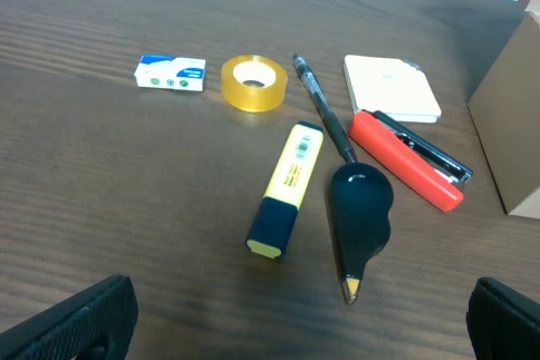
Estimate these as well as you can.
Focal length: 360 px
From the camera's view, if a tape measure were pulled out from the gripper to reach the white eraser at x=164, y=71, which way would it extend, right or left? Left
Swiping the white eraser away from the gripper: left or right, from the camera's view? Left
